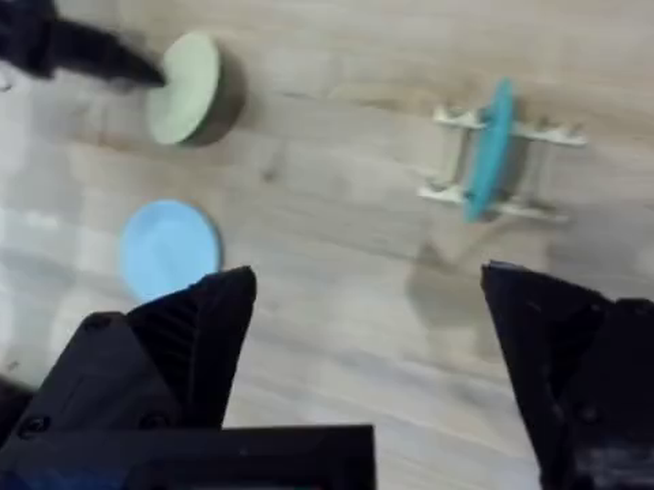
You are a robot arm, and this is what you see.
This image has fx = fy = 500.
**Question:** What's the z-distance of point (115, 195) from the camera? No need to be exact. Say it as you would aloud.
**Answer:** Fifty-six centimetres

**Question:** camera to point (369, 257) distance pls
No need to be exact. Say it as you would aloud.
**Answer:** Forty-seven centimetres

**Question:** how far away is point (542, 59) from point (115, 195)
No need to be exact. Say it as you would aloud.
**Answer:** Forty-five centimetres

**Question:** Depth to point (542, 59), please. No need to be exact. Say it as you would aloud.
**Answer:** Forty-two centimetres

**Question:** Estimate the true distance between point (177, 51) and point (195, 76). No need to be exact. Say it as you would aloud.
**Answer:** Four centimetres

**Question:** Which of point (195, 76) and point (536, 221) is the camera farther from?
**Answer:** Point (195, 76)

